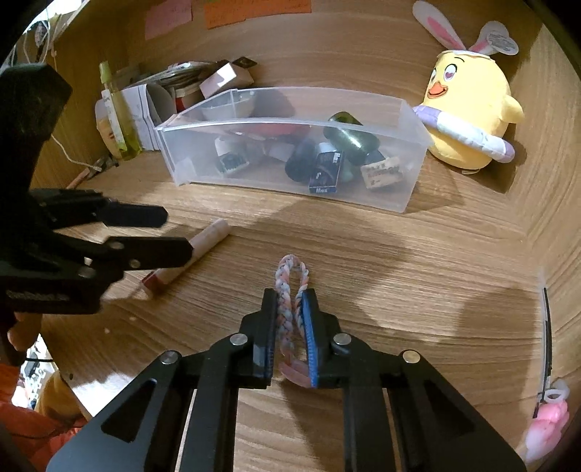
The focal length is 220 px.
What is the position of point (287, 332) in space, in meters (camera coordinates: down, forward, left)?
(0.047, 0.110, -0.001)

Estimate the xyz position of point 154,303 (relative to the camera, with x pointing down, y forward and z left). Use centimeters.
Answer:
(4.6, 13.9, 9.6)

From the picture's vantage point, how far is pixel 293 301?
0.438 ft

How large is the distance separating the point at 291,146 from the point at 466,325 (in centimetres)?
18.8

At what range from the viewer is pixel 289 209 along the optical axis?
19.6cm

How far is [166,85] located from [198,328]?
14.83 inches

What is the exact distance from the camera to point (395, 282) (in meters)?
0.14

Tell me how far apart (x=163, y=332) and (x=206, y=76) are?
0.38 meters

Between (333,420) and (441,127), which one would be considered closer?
(333,420)

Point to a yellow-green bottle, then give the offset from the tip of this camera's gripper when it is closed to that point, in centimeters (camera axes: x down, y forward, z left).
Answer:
(116, 108), offset (-27.8, 13.5, 31.1)

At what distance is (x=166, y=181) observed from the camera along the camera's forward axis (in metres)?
0.26

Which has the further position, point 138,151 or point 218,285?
point 138,151

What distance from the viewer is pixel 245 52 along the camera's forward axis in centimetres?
30.3

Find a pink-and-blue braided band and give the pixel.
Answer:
(286,268)

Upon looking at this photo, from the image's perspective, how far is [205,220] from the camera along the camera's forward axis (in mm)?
195

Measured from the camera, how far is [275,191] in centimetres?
21.5

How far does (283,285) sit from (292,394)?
6.2 centimetres

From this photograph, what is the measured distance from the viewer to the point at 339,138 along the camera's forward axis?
0.15m
